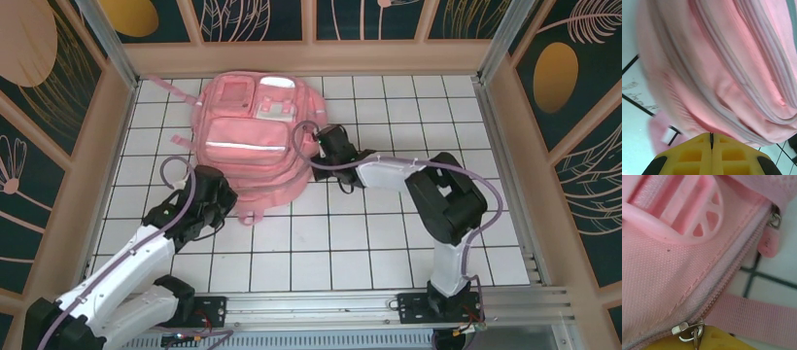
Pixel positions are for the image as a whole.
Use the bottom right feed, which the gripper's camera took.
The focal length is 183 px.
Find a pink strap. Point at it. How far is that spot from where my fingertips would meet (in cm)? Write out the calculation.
Where the fingertips would meet: at (697, 338), depth: about 9.3 cm
Pink strap: at (776, 320), depth: about 11.9 cm
Ahead = object depth - fingertip depth = 11.9 - 9.3 = 2.6 cm
Right of the fingertips: about 5.3 cm
Down from the fingertips: about -0.2 cm
Total distance = sqrt(ahead^2 + right^2 + down^2) = sqrt(2.6^2 + 5.3^2 + (-0.2)^2) = 5.9 cm
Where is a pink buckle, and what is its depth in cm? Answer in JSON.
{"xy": [679, 205], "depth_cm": 6.9}
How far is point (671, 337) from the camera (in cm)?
7.8
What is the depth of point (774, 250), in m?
0.125
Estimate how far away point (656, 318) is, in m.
0.070
